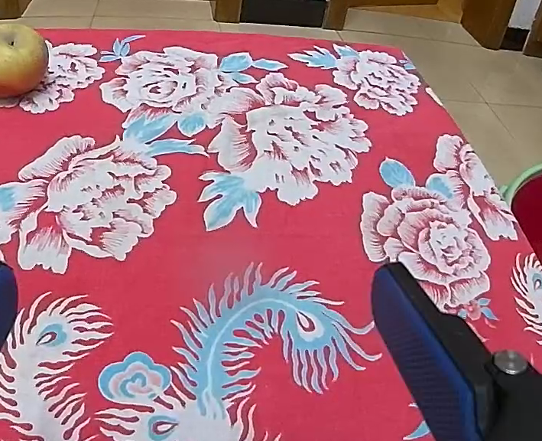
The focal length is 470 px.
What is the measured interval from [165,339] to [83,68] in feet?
0.995

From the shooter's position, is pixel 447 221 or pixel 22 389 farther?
pixel 447 221

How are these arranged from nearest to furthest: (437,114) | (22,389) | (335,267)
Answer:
1. (22,389)
2. (335,267)
3. (437,114)

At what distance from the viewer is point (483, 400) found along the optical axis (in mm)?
74

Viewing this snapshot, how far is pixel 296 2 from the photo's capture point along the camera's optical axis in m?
1.712

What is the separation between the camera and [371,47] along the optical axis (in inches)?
22.22

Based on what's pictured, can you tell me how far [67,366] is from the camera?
0.771 feet

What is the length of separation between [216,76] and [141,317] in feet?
0.909

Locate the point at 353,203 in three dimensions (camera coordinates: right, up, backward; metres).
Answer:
(0.065, 0.012, -0.366)

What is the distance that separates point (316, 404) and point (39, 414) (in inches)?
5.85

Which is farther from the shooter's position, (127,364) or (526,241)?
(526,241)

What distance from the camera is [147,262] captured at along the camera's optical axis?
0.294 meters

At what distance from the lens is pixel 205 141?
382 mm

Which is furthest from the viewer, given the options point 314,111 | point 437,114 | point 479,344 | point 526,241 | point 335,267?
point 437,114

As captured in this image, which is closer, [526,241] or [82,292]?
[82,292]

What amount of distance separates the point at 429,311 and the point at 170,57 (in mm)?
435

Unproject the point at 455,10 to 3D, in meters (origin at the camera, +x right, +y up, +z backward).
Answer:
(1.081, 1.116, -2.319)

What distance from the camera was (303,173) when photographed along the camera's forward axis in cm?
37.8

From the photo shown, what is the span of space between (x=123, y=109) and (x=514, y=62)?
2.183 m

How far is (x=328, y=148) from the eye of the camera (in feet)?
1.335

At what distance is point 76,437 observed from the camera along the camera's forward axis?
0.687 ft

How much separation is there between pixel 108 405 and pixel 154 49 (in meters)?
0.379

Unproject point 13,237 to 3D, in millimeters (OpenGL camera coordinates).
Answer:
(-169, -17, -280)
